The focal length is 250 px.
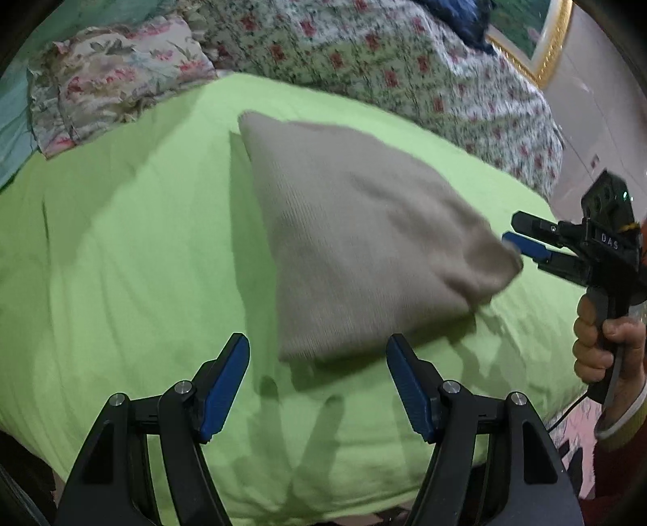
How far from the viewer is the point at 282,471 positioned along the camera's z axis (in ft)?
0.361

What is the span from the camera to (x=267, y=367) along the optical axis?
144 mm

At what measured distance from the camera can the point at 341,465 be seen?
12.0 cm

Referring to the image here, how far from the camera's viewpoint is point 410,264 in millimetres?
175

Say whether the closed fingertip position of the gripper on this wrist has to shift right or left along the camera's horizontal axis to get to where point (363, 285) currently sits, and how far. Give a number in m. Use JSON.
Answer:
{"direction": "right", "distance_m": 0.028}

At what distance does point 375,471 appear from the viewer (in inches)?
4.79

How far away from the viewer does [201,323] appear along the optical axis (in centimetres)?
14.7

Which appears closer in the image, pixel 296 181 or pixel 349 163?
pixel 296 181

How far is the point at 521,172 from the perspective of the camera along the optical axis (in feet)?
2.142

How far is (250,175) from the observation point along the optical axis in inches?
10.02

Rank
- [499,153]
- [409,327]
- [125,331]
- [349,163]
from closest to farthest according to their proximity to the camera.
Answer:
[125,331] < [409,327] < [349,163] < [499,153]

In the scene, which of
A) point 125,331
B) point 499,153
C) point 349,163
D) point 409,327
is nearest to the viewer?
point 125,331

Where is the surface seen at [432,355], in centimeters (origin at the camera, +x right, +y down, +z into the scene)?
(9.2, 6.8, 18.1)

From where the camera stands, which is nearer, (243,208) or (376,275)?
(376,275)

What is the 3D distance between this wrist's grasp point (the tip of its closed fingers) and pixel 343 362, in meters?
0.042

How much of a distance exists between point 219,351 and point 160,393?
0.154ft

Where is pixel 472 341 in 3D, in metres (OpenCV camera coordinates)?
(0.150, 0.068, 0.206)

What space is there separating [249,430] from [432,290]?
155 mm

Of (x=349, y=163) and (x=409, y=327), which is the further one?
(x=349, y=163)

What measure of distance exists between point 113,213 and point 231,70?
496 millimetres

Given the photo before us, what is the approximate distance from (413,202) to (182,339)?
0.699 feet

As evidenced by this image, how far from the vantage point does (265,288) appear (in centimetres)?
17.7

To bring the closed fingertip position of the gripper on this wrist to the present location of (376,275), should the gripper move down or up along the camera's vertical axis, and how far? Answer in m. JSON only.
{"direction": "up", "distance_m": 0.033}

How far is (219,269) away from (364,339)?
11.3 centimetres

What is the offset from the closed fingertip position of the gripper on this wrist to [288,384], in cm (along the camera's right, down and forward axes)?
(-1.8, 3.3, 1.1)

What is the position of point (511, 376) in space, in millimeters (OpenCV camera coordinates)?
(213, 115, 197)

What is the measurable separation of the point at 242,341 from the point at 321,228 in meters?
0.085
